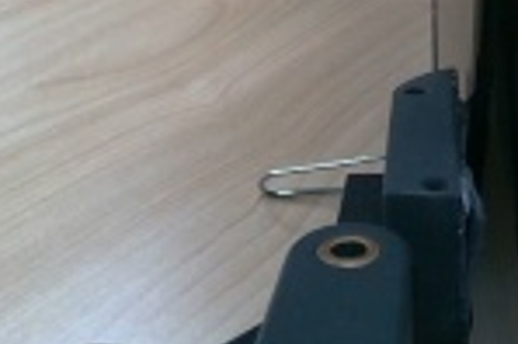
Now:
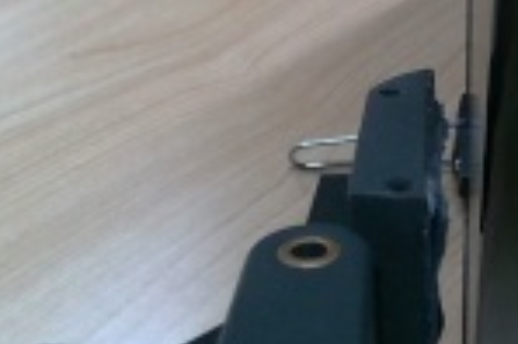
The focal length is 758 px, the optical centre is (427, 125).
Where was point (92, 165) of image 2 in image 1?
[59, 196]
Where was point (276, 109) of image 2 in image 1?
[246, 137]
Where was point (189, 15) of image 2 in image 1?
[158, 44]
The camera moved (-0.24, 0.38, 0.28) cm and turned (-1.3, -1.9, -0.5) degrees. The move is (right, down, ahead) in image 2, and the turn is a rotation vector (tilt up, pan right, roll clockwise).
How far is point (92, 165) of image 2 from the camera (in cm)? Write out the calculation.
Match in image 1: (59, 196)
Lens distortion: small
With the camera's turn undone = (59, 196) rotated by (1.3, 1.9, 0.5) degrees = (90, 175)
Disparity in y = 175 - 165 = 10 px
Pixels from centre = 175 - 125 = 50 px
Depth = (focal length * move down - pixels from centre * move ahead) / disparity = (758 * 0.38 - 50 * 0.28) / 10 = (288.04 - 14) / 10 = 274.04 / 10 = 27.4 cm
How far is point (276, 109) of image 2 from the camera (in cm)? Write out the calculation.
Match in image 1: (246, 137)
Lens distortion: small
With the camera's turn undone = (246, 137) rotated by (1.3, 1.9, 0.5) degrees = (272, 118)
Disparity in y = 118 - 109 = 9 px, too small to triangulate
Depth: about 32.0 cm
